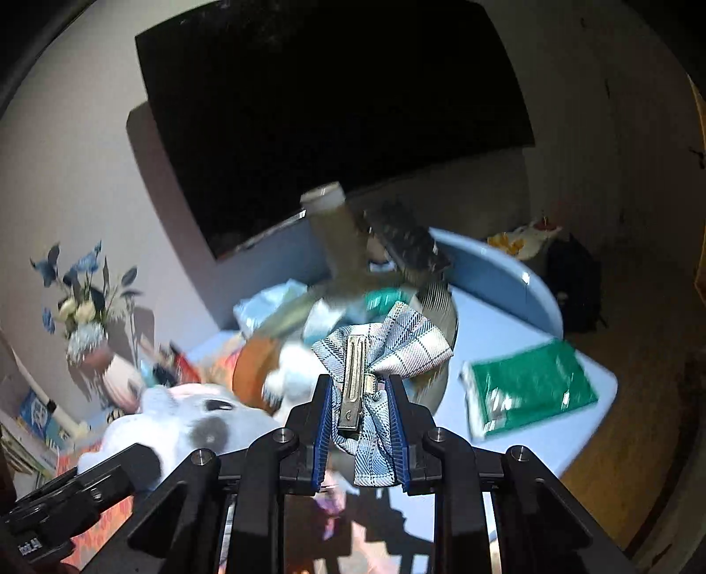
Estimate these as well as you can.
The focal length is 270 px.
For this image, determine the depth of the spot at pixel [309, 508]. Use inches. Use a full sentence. From the look of it, the spot at pixel [309, 508] is 8.1 in from the camera.
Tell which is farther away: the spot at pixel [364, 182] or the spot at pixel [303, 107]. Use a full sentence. Between the spot at pixel [364, 182] and the spot at pixel [303, 107], the more distant from the lens is the spot at pixel [364, 182].
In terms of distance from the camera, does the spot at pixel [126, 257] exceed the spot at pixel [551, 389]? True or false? true
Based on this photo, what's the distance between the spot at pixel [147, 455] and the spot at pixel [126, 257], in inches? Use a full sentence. The actual distance between the spot at pixel [147, 455] and the spot at pixel [126, 257] is close to 21.6 in.
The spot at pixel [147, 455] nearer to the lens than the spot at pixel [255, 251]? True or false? true
